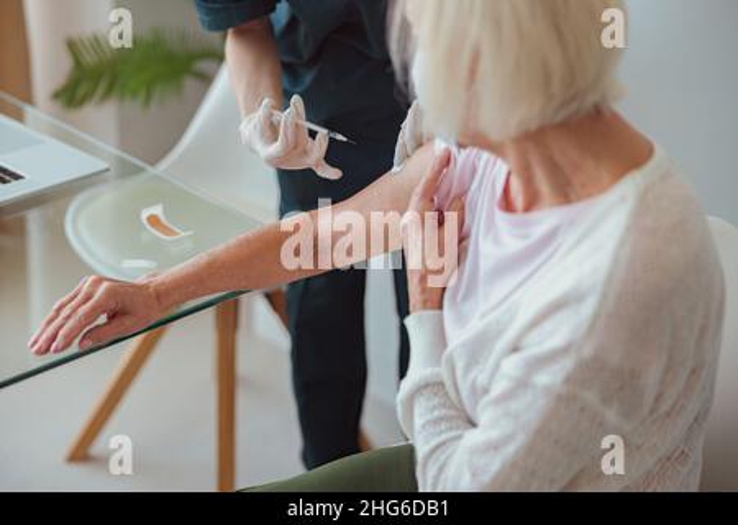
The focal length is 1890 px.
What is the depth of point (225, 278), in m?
2.794
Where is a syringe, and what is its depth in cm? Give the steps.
Pixel: (315, 128)
Edge pixels: (273, 114), (355, 143)
Size in pixels = √((355 − 273)² + (143 − 114)²) = 87 px
Actual size ≈ 13.3 cm
Distance = focal length × actual size / size in pixels = 1890 × 13.3 / 87 = 288.9 cm
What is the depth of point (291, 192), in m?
2.982
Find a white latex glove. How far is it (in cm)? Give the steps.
Pixel: (287, 140)
Edge pixels: (246, 117), (341, 174)
Size in pixels = √((341 − 246)² + (174 − 117)²) = 111 px
Actual size ≈ 16.8 cm
Distance = focal length × actual size / size in pixels = 1890 × 16.8 / 111 = 286.1 cm
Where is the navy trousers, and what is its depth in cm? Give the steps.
Pixel: (335, 312)
Edge pixels: (325, 463), (341, 145)
Size in pixels = √((341 − 325)² + (463 − 145)²) = 318 px
Actual size ≈ 58.5 cm
Distance = focal length × actual size / size in pixels = 1890 × 58.5 / 318 = 347.7 cm
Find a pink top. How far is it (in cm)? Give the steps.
Pixel: (494, 238)
Edge pixels: (451, 343), (501, 159)
Size in pixels = √((501 − 451)² + (343 − 159)²) = 191 px
Actual size ≈ 24.9 cm
Distance = focal length × actual size / size in pixels = 1890 × 24.9 / 191 = 246.4 cm
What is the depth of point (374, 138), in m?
2.831
